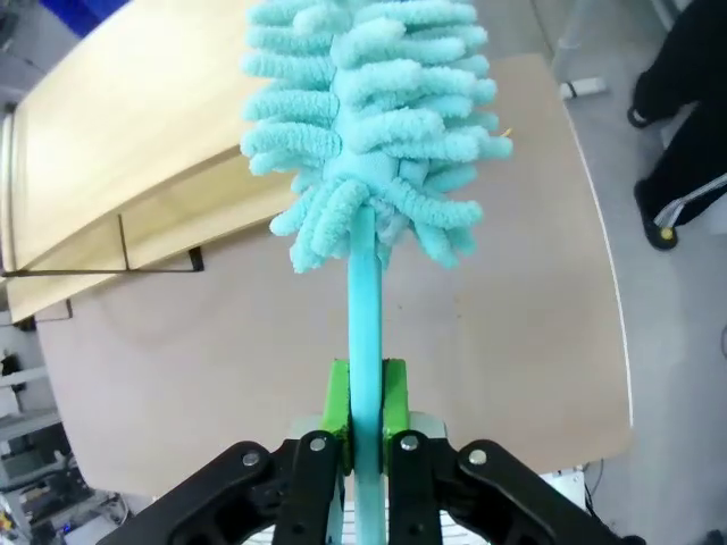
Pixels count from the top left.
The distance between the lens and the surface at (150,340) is 68.9 centimetres.
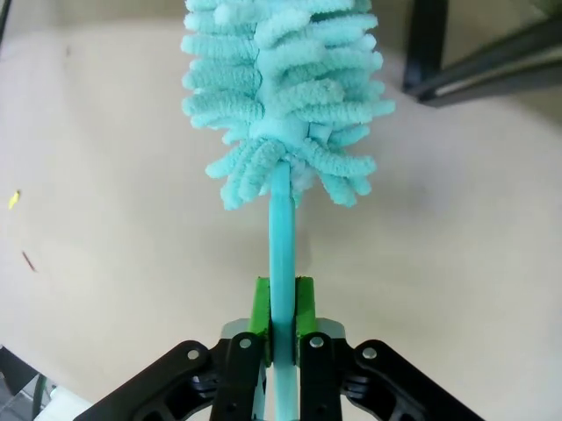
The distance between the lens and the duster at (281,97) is 9.5 centimetres.
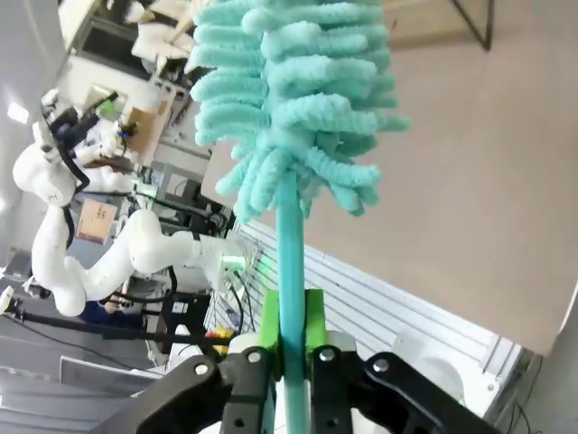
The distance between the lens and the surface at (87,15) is 461.6 centimetres.
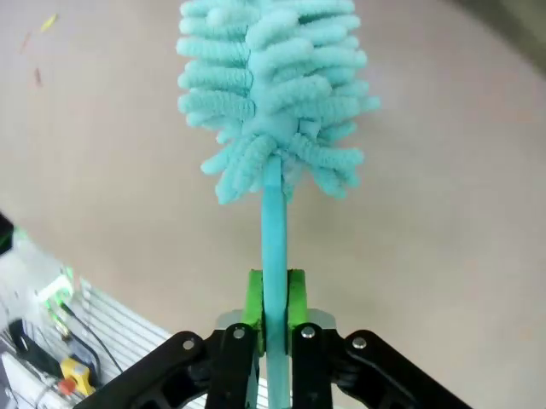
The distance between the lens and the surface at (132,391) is 7.2 centimetres.
